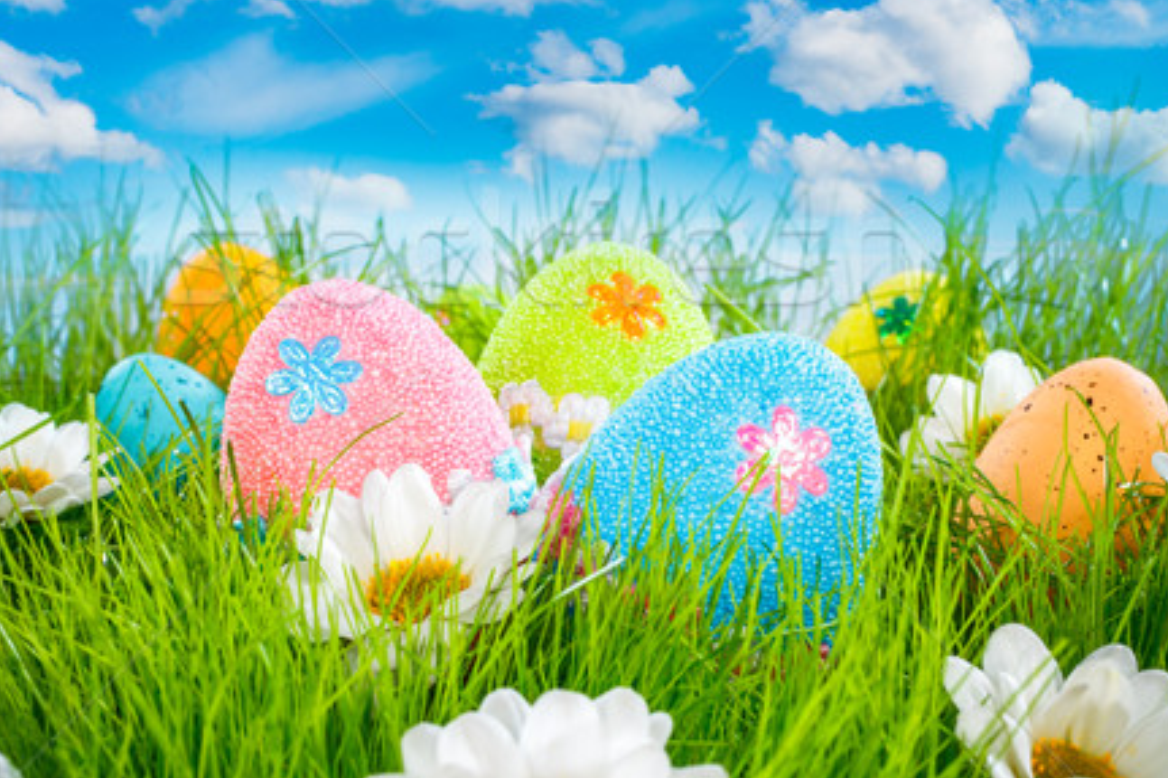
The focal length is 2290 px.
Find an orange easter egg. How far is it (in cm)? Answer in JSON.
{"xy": [1079, 456], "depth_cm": 37.5}
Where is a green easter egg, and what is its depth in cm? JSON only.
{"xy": [597, 326], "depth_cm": 44.1}
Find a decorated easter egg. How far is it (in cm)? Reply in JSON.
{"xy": [743, 473], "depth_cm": 35.0}
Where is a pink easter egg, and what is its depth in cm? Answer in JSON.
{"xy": [359, 402], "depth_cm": 37.6}
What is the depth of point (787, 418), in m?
0.354
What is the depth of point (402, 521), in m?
0.315
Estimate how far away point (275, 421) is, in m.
0.377
